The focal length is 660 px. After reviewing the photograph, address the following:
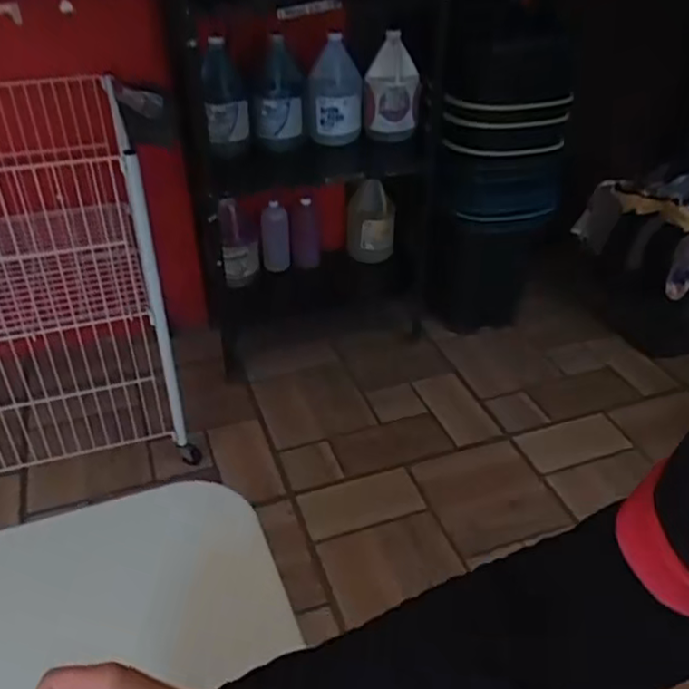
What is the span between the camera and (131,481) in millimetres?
1612

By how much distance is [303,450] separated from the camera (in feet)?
5.55

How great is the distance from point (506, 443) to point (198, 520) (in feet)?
4.26

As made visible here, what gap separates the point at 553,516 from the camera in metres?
1.58

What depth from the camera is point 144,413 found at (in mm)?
1607

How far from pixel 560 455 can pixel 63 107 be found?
1.54 m

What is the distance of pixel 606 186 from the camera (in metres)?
2.28

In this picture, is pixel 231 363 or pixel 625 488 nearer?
pixel 625 488

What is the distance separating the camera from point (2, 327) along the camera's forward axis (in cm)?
130.3

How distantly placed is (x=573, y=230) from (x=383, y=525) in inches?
49.14

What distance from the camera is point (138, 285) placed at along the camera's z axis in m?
1.39

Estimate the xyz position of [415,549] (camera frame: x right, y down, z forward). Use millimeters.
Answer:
(158, 455, 1461)

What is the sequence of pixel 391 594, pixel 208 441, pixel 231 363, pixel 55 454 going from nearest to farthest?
1. pixel 391 594
2. pixel 55 454
3. pixel 208 441
4. pixel 231 363

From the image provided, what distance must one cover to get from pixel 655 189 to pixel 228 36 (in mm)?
1374

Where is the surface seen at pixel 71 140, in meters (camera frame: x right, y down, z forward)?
(-0.683, -0.508, 1.649)

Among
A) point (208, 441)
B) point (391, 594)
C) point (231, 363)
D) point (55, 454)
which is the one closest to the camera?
point (391, 594)

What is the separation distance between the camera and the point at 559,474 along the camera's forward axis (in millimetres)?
1700

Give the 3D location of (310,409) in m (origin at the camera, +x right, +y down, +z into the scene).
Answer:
(-0.104, 0.199, 2.028)

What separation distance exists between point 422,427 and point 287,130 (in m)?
0.84

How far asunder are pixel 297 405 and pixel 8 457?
83.1 cm

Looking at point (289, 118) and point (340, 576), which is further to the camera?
point (289, 118)

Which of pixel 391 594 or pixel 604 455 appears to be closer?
pixel 391 594

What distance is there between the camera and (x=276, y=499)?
61.19 inches
